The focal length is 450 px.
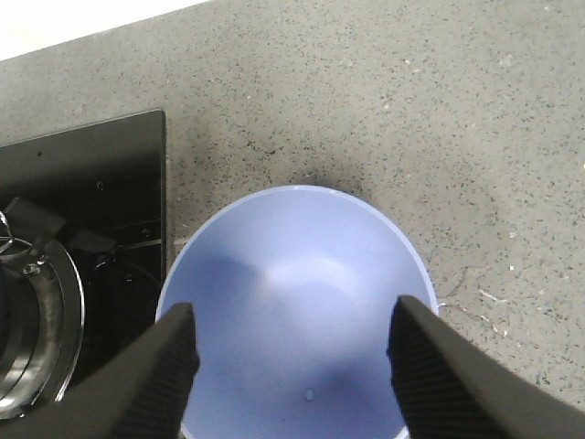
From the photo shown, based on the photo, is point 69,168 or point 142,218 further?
point 69,168

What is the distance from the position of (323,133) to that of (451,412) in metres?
0.282

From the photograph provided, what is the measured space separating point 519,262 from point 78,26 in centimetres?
43.1

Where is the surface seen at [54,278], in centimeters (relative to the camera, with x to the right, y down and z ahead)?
(-18.4, 5.2, 34.4)

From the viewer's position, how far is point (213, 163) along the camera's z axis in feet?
1.180

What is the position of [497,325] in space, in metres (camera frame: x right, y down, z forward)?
(0.122, 0.070, 0.273)

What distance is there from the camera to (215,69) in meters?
0.391

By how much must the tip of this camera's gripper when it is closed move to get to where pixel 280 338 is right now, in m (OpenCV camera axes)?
(-0.011, 0.053, 0.177)

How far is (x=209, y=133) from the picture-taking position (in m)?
0.370

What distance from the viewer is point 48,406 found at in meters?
0.070

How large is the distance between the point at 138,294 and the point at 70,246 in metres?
0.075

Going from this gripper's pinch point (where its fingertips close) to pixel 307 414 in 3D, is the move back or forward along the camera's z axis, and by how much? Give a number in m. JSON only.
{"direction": "forward", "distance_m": 0.140}

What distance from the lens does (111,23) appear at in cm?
43.3

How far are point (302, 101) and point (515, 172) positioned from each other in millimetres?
165

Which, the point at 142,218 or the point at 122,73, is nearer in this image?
the point at 142,218

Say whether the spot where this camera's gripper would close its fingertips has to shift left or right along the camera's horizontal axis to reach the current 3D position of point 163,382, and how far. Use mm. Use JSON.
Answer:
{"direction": "left", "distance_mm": 26}

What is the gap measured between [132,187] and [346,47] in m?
0.208

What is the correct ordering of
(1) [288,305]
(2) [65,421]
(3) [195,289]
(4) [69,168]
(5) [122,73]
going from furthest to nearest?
(5) [122,73], (4) [69,168], (1) [288,305], (3) [195,289], (2) [65,421]

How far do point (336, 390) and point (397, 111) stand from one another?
0.661ft

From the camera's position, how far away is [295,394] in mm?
269

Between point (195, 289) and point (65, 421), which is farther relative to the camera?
point (195, 289)

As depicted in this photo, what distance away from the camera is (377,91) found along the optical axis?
346 mm

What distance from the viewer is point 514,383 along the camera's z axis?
7.5 centimetres

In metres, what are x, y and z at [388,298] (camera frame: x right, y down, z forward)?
(0.055, 0.052, 0.264)

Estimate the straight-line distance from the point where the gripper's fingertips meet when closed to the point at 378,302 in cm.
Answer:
16.6

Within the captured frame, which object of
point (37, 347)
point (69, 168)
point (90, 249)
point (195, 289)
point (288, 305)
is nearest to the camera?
point (195, 289)

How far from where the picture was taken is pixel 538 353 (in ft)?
0.864
